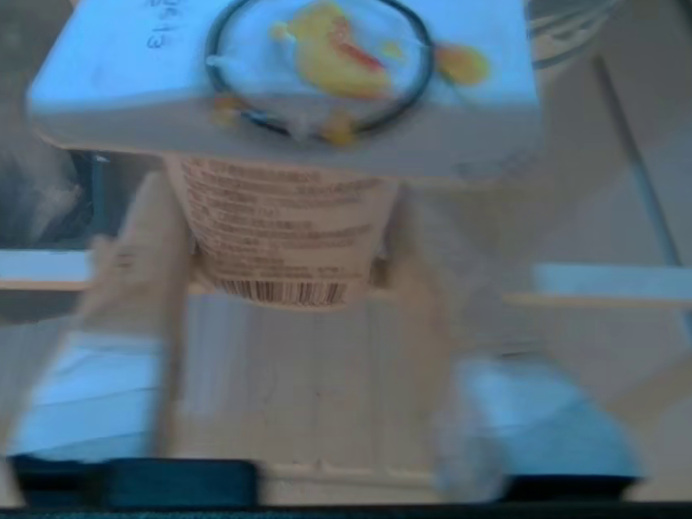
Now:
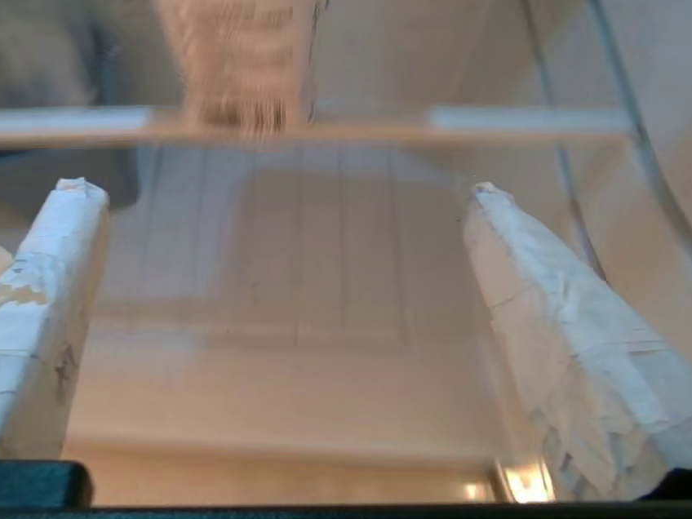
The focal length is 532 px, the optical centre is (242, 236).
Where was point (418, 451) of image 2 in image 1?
out of view
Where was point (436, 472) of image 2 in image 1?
out of view
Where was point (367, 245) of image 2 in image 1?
[392, 338]
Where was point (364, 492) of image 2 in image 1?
out of view
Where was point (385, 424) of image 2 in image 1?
out of view
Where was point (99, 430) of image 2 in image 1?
out of view
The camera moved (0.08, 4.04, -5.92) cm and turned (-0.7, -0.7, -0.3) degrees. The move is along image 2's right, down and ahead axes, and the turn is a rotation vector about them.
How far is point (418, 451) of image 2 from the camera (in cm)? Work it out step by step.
In image 1: out of view, so can't triangulate
Depth ≈ 26.1 cm
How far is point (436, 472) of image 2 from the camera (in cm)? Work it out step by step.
In image 1: out of view, so can't triangulate
Depth ≈ 29.9 cm
